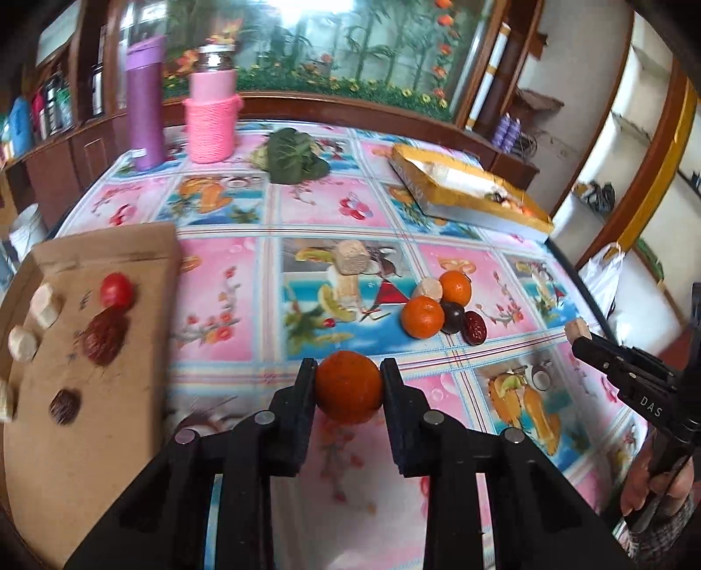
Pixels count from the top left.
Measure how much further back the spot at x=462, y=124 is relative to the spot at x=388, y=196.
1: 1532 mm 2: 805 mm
2
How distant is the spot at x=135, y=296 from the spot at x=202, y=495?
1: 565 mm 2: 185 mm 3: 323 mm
2
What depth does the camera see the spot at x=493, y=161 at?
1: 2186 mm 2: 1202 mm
2
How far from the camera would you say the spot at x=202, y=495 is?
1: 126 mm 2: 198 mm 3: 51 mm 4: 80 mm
3
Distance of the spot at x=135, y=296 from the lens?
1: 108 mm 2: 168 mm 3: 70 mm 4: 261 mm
2
